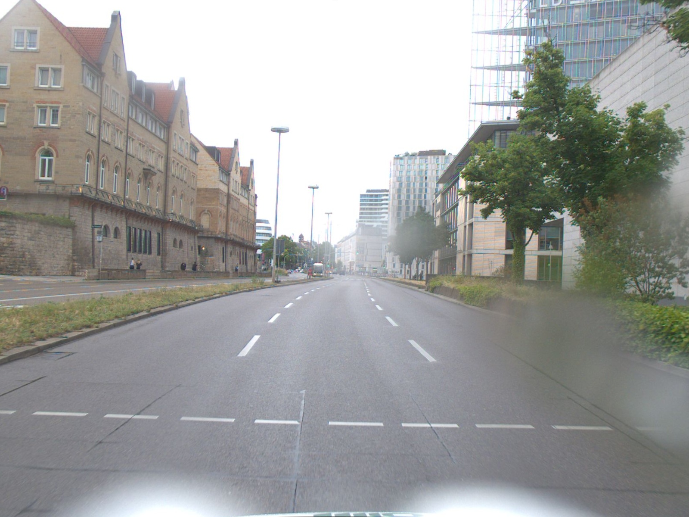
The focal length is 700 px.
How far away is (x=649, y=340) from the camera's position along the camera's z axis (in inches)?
431

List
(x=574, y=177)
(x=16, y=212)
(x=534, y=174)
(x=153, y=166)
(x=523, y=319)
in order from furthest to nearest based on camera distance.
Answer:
(x=153, y=166)
(x=16, y=212)
(x=534, y=174)
(x=574, y=177)
(x=523, y=319)

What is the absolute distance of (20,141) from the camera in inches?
2126

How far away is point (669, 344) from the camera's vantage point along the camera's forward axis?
10423mm

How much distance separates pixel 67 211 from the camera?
53.4 metres

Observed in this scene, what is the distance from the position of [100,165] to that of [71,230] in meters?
7.58

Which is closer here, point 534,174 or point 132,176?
point 534,174

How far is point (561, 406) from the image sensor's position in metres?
7.55

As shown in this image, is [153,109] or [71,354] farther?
[153,109]

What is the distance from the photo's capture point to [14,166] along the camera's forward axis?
5411 cm

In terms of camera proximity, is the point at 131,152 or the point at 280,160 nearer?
the point at 280,160

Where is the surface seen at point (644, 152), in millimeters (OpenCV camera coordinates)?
(10119, -3407, 23602)

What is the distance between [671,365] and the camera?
397 inches

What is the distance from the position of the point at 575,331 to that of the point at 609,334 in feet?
5.55

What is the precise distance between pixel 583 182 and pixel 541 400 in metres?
17.4

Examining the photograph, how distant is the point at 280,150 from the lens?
55.7 meters

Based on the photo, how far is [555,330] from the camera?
49.9 feet

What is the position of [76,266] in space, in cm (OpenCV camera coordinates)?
(-2065, 62, 5312)

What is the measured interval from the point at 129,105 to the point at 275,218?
20069 millimetres

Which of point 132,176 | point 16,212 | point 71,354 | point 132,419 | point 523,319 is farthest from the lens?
point 132,176

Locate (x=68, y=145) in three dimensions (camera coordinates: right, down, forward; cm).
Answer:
(-2161, -842, 5402)

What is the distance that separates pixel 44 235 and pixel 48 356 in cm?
4173

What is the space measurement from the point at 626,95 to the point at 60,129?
40945mm
